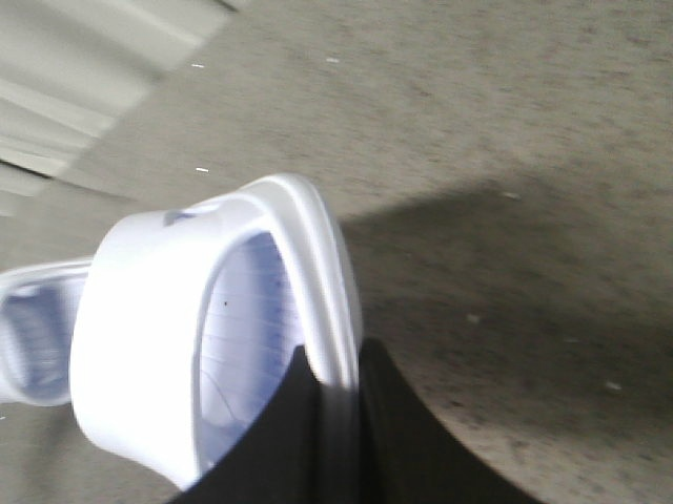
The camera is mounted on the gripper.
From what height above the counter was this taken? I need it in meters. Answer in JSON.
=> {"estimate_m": 0.213}
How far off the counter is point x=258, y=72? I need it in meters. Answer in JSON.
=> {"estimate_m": 0.000}
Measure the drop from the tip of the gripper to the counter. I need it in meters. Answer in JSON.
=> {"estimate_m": 0.127}
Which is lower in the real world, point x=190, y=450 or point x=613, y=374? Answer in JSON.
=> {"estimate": "point x=613, y=374"}
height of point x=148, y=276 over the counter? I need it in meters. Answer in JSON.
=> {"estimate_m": 0.155}
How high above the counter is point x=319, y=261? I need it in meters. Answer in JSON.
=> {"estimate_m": 0.142}
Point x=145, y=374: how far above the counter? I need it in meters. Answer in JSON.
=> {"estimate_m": 0.152}
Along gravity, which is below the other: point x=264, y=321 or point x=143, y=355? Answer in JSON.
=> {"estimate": "point x=264, y=321"}
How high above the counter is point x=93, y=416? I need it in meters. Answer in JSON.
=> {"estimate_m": 0.153}
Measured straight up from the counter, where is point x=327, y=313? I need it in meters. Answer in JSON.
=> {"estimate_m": 0.142}
